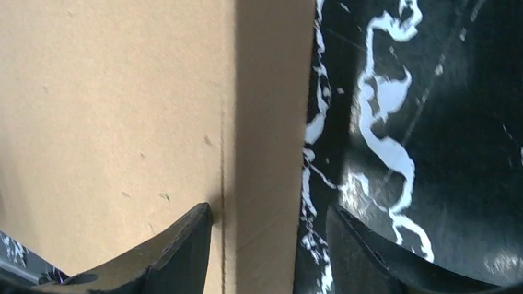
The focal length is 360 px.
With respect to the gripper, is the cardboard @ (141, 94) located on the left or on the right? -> left
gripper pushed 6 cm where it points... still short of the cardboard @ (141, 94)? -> No.
